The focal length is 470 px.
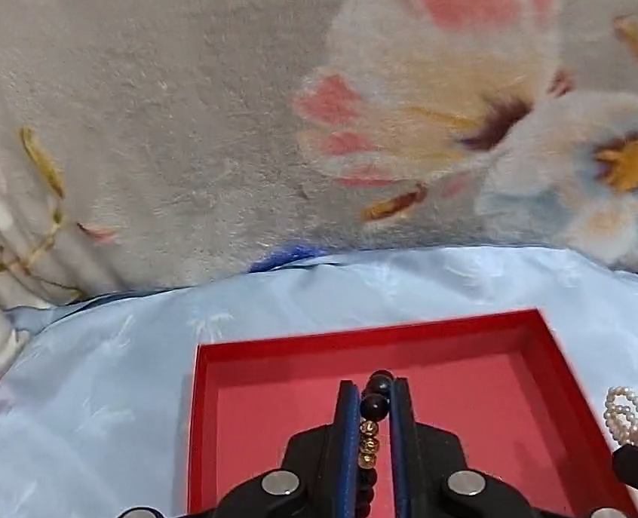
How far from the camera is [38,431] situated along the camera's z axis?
287mm

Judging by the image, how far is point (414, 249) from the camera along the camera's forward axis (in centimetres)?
37.3

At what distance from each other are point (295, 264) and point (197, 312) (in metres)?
0.095

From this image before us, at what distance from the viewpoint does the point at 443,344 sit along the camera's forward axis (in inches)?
12.59

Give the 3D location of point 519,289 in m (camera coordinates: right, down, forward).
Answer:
(0.165, 0.025, 0.356)

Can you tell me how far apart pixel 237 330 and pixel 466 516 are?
1.038 ft

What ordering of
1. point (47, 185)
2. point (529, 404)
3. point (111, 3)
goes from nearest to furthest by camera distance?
point (111, 3) < point (529, 404) < point (47, 185)

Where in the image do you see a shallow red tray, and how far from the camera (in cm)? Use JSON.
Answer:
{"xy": [252, 409], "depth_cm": 31.2}

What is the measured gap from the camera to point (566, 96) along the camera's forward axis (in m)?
0.277

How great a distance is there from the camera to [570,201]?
0.338 metres

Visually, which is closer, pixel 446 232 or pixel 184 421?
pixel 184 421

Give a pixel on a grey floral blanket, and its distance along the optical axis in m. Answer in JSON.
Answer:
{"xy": [372, 10], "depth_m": 0.251}

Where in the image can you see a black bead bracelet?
(372, 424)

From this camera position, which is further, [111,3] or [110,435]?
[110,435]

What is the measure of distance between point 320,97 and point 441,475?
0.267 meters

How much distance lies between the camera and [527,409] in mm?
295

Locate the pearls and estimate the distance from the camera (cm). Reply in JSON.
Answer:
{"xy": [624, 413], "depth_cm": 16.6}

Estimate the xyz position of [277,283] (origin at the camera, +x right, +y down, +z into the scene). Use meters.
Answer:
(-0.035, 0.020, 0.395)

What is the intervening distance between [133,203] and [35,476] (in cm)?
23.1

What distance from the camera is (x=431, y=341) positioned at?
31.6 centimetres

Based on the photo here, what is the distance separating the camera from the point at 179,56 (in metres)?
0.279
